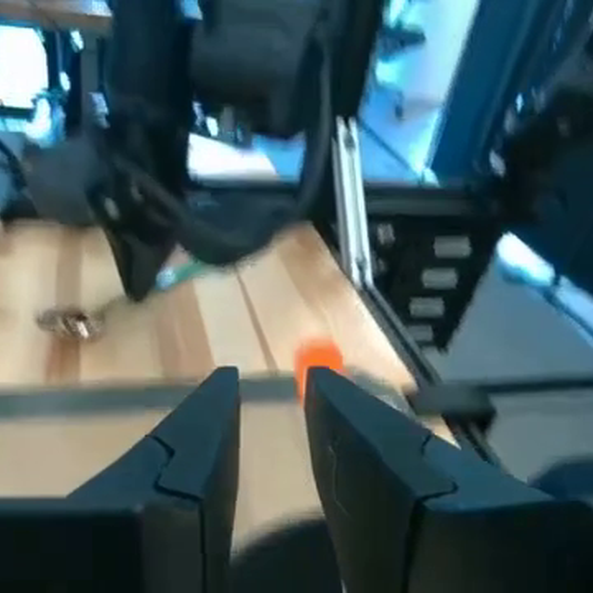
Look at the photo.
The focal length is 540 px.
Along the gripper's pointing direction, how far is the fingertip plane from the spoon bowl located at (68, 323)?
Roughly 27.1 cm.
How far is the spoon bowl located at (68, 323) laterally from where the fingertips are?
13.0 cm left.
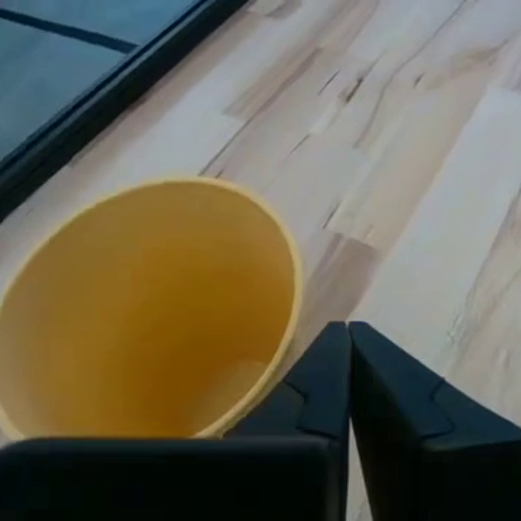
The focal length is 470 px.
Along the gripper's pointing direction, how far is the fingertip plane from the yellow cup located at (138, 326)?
Roughly 3.2 cm.
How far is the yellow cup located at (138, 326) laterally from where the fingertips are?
6.2 cm left.
